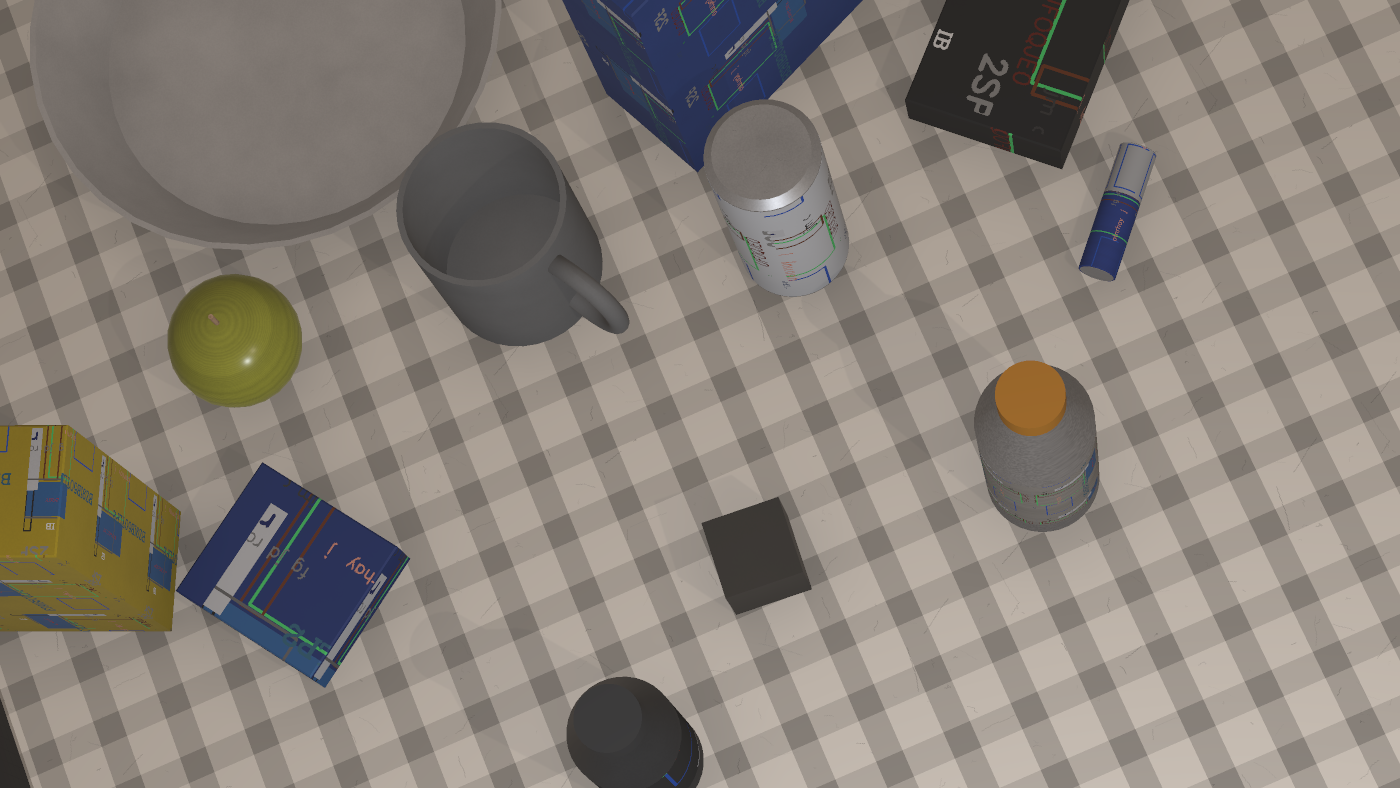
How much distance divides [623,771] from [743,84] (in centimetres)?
34.5

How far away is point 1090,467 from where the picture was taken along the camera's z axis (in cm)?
137.5

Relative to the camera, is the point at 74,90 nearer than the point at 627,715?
No

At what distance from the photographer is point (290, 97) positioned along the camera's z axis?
1547 mm

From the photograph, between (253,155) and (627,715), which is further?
(253,155)

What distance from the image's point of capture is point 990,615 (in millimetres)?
1429

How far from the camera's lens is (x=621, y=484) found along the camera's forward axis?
147.2cm

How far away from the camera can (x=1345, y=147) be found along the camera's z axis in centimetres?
146.5

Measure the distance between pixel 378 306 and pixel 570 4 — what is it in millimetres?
199

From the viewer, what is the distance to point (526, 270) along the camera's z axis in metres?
1.41

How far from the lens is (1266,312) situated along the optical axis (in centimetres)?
144.9

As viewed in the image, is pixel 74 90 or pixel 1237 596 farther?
pixel 74 90

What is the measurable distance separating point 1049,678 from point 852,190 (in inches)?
10.16

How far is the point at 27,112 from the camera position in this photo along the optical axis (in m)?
1.57

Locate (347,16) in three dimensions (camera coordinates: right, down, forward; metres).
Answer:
(-0.178, -0.191, 1.555)

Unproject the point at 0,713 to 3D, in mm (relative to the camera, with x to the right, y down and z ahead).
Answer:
(-489, 223, 2149)

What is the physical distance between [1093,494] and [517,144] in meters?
0.31
